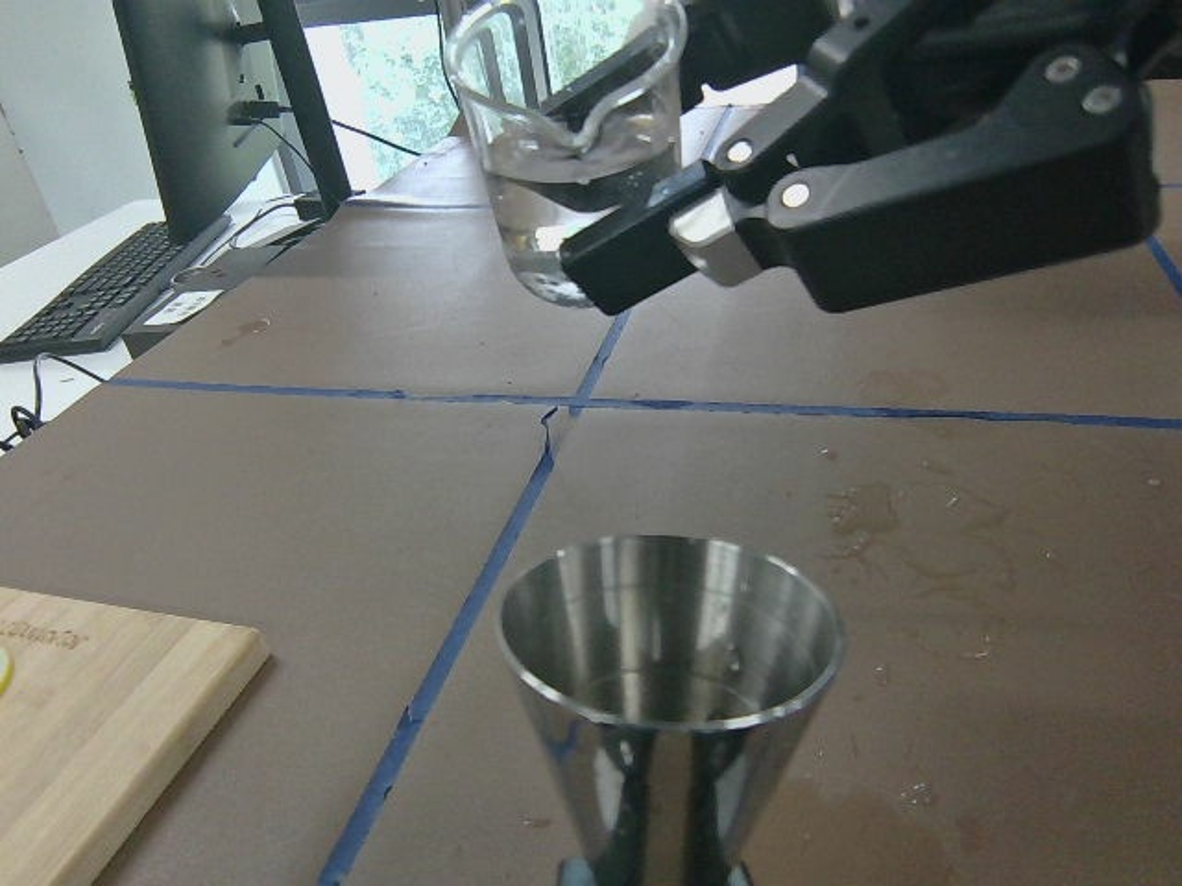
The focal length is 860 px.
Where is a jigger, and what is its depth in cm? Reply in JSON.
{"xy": [675, 663], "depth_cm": 14.1}
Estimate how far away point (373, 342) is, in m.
0.692
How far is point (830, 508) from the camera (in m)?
0.453
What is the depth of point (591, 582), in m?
0.138
